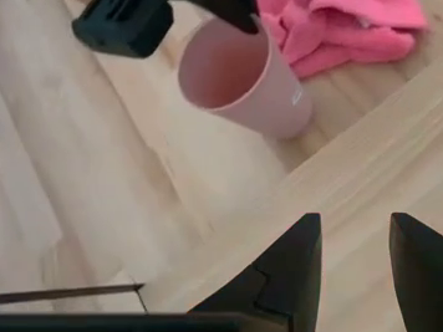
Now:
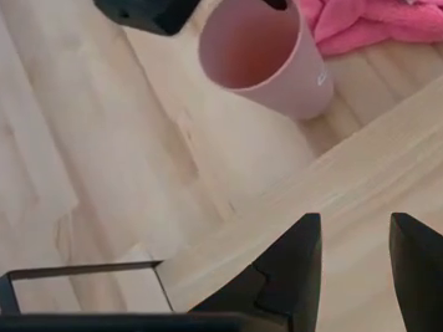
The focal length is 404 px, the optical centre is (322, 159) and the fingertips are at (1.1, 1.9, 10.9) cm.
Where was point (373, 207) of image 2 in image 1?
[343, 216]
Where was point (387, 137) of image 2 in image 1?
[351, 149]
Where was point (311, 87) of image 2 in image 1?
[285, 106]
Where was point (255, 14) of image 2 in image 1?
[228, 40]
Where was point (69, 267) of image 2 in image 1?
[53, 291]
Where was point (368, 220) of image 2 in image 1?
[339, 229]
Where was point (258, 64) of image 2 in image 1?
[232, 84]
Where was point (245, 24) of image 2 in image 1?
[219, 50]
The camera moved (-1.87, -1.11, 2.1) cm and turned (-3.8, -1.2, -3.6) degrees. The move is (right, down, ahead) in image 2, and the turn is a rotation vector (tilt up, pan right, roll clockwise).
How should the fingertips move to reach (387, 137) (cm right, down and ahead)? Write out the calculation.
Same point in image 1: (351, 149)
Lens distortion: small
Without the rotation = (351, 149) rotated by (3.8, 1.2, 3.6) degrees = (361, 124)
Disparity in x = 361 − 387 = -26 px
Pixels from centre = 361 − 322 = 39 px
Depth = (focal length × move right − pixels from centre × move ahead) / disparity = (404 × (-1.87) − 39 × 2.1) / (-26) = (-755.48 − 81.9) / (-26) = -837.38 / (-26) = 32.2 cm
Right of the camera = (x − centre x) × depth / focal length = (387 − 322) × 32.2 / 404 = 5.2 cm
Down from the camera = (y − centre y) × depth / focal length = (137 − 159) × 32.2 / 404 = -1.8 cm
Offset = (right, down, depth) − fingertips = (5.2, -1.8, 32.2) − (1.1, 1.9, 10.9) = (4.1, -3.7, 21.3) cm
If I closed now, would that point be between the fingertips? no
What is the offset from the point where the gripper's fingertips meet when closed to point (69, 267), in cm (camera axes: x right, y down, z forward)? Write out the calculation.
Same point in image 1: (53, 291)
Lens distortion: small
Without the rotation = (53, 291) rotated by (3.8, 1.2, 3.6) degrees = (63, 244)
Disparity in y = 244 − 267 = -23 px
Pixels from centre = 244 − 159 = 85 px
Depth = (focal length × move down − pixels from centre × move ahead) / disparity = (404 × (-1.11) − 85 × 2.1) / (-23) = (-448.44 − 178.5) / (-23) = -626.94 / (-23) = 27.3 cm
Right of the camera ≈ -17.3 cm
Down from the camera ≈ 7.4 cm
Offset = (right, down, depth) − fingertips = (-17.3, 7.4, 27.3) − (1.1, 1.9, 10.9) = (-18.4, 5.5, 16.4) cm
If I closed now, would that point be between the fingertips? no
